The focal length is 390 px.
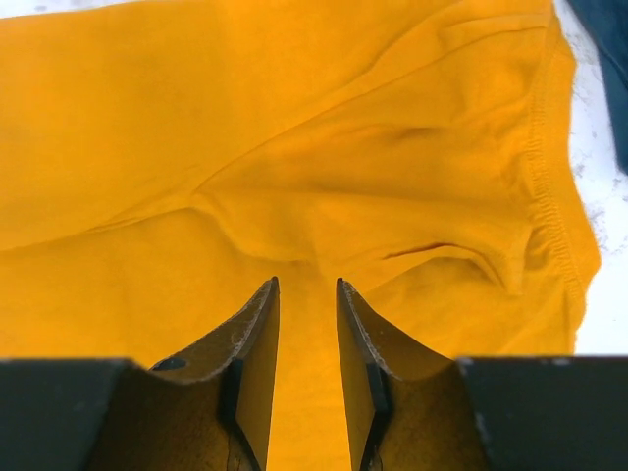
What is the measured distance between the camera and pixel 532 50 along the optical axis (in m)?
0.19

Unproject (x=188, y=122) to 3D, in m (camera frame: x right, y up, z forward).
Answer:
(-0.066, 0.062, 0.206)

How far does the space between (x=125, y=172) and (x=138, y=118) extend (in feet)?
0.10

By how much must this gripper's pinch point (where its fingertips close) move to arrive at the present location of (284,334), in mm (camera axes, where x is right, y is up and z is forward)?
(-14, -35, 69)

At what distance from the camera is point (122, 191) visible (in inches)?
7.93

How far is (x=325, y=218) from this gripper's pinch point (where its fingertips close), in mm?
72

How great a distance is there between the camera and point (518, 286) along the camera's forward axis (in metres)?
0.21

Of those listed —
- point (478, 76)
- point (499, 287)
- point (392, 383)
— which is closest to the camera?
point (392, 383)

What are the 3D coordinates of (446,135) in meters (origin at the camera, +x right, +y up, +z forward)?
(0.079, 0.059, 0.224)

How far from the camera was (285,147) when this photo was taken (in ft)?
0.70

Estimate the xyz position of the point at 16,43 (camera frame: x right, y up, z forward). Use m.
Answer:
(-0.153, 0.100, 0.197)

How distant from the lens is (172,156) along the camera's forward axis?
0.20m

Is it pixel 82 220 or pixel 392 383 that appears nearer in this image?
pixel 392 383

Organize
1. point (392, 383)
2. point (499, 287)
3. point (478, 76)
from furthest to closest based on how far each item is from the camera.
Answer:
point (499, 287) → point (478, 76) → point (392, 383)

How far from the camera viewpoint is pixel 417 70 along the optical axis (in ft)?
0.71

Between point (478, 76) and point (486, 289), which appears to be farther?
point (486, 289)

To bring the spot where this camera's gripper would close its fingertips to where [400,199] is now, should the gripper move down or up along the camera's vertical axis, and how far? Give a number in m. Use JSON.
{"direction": "up", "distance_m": 0.041}

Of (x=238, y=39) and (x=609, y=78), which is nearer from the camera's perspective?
(x=238, y=39)

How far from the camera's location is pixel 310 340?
221 mm

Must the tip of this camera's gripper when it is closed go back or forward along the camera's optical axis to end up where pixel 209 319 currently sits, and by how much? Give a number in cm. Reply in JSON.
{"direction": "forward", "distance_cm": 6.4}

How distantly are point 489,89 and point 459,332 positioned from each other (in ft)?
0.45

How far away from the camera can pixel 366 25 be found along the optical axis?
0.21 meters

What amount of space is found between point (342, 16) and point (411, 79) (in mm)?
53

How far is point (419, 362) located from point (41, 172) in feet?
0.70

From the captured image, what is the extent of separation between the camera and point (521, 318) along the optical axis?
0.740ft

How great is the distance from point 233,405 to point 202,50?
19.9 cm

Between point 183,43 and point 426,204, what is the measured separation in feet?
0.52
